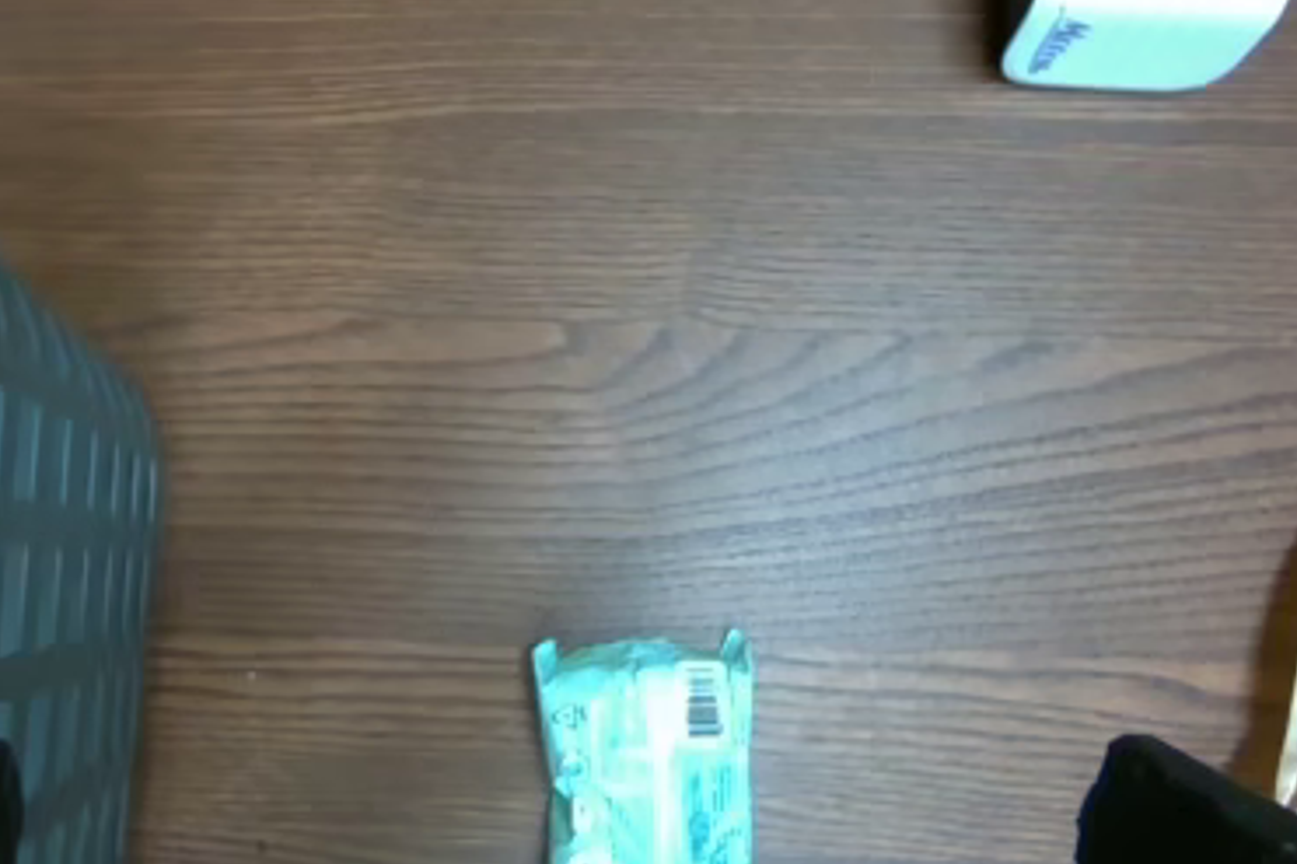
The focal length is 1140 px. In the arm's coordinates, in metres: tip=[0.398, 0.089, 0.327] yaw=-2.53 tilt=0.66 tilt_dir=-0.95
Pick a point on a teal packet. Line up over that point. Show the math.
Teal packet: pixel (648, 697)
Where the gripper would land: (542, 654)
Offset right in the picture: about 0.037 m
Offset up in the picture: about -0.014 m
Picture right, in the arm's axes = (cos(yaw), sin(yaw)) = (cos(-2.53), sin(-2.53)) = (-0.819, -0.574)
Picture up, in the arm's axes = (-sin(yaw), cos(yaw)) = (0.574, -0.819)
Move = offset right * picture right + offset up * picture up = 0.037 * (-0.819, -0.574) + (-0.014) * (0.574, -0.819) = (-0.038, -0.010) m
Target = tip + move = (0.398, 0.089) + (-0.038, -0.010) = (0.360, 0.079) m
Length of the move = sqrt((-0.038)^2 + (-0.010)^2) = 0.039 m
Lined up before moving (within 0.02 m)? 0.039 >= 0.02, so no
